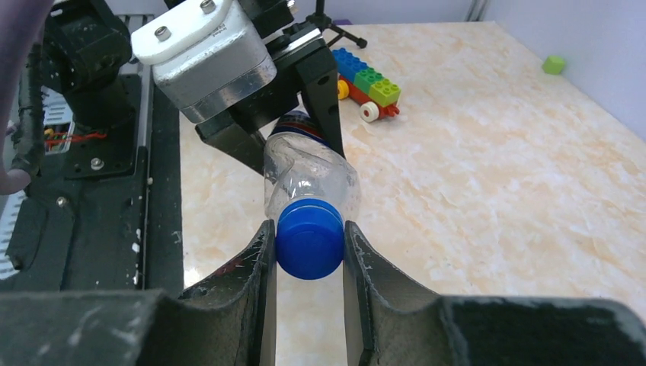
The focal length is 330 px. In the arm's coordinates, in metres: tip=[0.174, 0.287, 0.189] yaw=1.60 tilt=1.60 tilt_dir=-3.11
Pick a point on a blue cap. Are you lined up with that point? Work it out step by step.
Blue cap: at (310, 221)
Where the gripper would land if lowered vertically: (314, 230)
Gap right in the picture ≈ -0.004 m
Gap up in the picture ≈ -0.006 m, ignoring height (the point only appears above the landing spot because of the viewpoint)
Picture right, in the arm's axes = (cos(yaw), sin(yaw)) = (cos(1.60), sin(1.60)) = (-0.029, 1.000)
Picture up, in the arm's axes = (-sin(yaw), cos(yaw)) = (-1.000, -0.029)
Move = gap right × picture right + gap up × picture up = -0.004 × (-0.029, 1.000) + (-0.006) × (-1.000, -0.029) = (0.006, -0.004) m
New position = tip + move = (0.174, 0.287) + (0.006, -0.004) = (0.180, 0.283) m
Length of the move = √(0.006² + (-0.004)²) = 0.007 m
Lined up (within 0.02 m)? 0.007 < 0.02, so yes
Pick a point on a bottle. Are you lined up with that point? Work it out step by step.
Bottle: at (312, 191)
Where the gripper would land if lowered vertically: (314, 230)
Gap right in the picture ≈ -0.001 m
Gap up in the picture ≈ 0.026 m
Picture right, in the arm's axes = (cos(yaw), sin(yaw)) = (cos(1.60), sin(1.60)) = (-0.029, 1.000)
Picture up, in the arm's axes = (-sin(yaw), cos(yaw)) = (-1.000, -0.029)
Move = gap right × picture right + gap up × picture up = -0.001 × (-0.029, 1.000) + 0.026 × (-1.000, -0.029) = (-0.026, -0.002) m
New position = tip + move = (0.174, 0.287) + (-0.026, -0.002) = (0.148, 0.285) m
Length of the move = √((-0.026)² + (-0.002)²) = 0.026 m
Lined up (within 0.02 m)? 0.026 ≥ 0.02, so no
